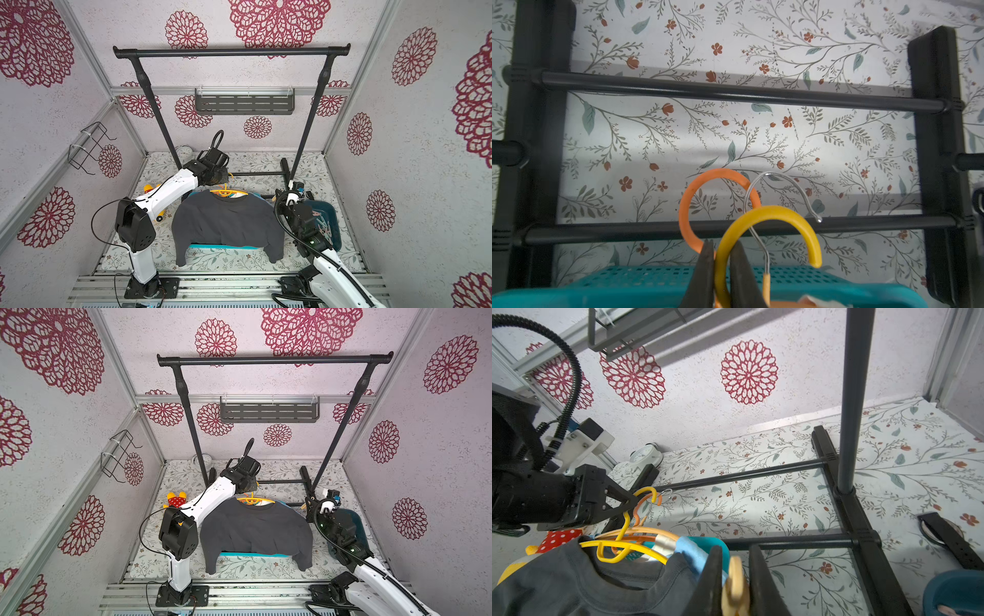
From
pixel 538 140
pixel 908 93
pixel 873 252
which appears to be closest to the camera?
pixel 538 140

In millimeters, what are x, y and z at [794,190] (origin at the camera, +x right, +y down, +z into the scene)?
(97, 50, 242)

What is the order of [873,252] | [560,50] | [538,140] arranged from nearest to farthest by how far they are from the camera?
[538,140] < [560,50] < [873,252]

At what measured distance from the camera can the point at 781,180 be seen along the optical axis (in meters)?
0.24

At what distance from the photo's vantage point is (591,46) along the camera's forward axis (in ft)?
0.74

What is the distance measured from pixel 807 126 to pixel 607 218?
0.29 m

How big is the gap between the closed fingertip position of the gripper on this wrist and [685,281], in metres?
0.10

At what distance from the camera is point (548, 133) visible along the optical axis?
0.642ft

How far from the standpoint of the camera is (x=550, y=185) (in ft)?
0.65

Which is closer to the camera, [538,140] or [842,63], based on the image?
[538,140]

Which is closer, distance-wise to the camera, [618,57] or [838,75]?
[618,57]

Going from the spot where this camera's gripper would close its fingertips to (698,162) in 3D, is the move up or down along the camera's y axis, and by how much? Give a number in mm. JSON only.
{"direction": "up", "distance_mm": 38}

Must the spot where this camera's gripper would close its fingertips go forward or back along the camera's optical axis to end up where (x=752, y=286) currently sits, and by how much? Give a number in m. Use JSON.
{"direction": "back", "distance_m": 0.033}

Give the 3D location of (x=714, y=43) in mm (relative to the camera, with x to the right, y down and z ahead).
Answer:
(-17, -146, 246)

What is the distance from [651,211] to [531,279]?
131 mm

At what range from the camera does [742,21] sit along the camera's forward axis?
0.833ft

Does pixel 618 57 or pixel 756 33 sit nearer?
pixel 618 57

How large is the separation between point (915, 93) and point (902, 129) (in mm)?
66

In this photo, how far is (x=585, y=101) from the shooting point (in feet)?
0.71

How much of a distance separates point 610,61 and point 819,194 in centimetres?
33.2

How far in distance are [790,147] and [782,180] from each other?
45 mm

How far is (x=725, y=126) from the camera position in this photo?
0.24 meters

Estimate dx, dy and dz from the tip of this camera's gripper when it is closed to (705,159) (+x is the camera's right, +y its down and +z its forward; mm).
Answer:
(-29, -41, 136)

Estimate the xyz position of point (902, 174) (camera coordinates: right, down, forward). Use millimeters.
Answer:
(270, 30, 263)

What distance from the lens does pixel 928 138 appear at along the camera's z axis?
0.27m

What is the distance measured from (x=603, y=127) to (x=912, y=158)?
45.1 centimetres

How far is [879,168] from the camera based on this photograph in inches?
10.19
